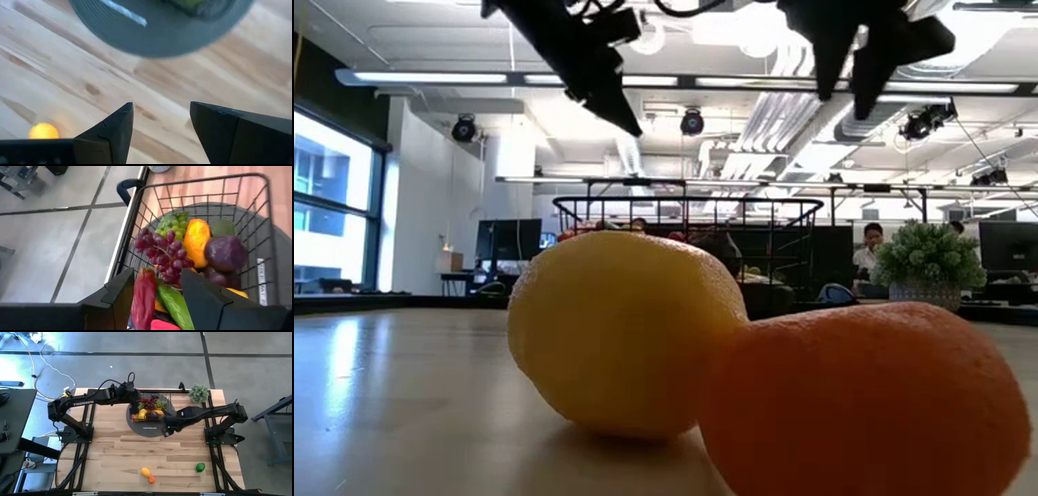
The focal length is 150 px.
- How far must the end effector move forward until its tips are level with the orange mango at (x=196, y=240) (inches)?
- 6.9in
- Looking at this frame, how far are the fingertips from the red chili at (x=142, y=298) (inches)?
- 5.4in
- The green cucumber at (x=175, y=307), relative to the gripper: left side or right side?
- Right
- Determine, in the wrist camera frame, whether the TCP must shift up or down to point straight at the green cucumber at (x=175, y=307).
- Down
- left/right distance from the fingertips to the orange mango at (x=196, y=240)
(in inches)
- 3.3in to the right
